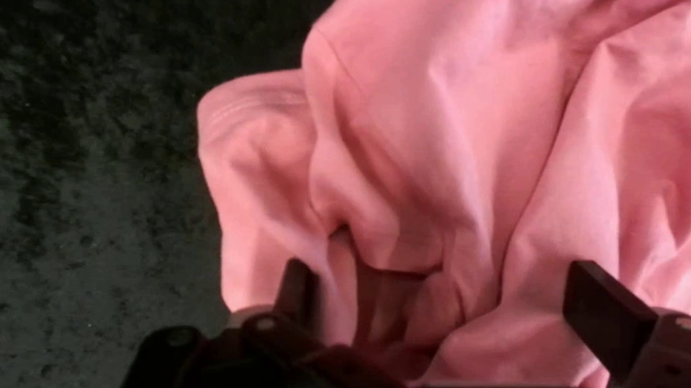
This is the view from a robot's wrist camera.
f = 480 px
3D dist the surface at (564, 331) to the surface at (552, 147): 0.065m
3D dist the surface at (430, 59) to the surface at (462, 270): 0.073m
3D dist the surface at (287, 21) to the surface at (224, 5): 0.024m
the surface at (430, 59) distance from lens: 0.155m
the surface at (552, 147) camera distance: 0.174m
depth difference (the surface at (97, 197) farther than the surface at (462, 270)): 0.029m
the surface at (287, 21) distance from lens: 0.184m
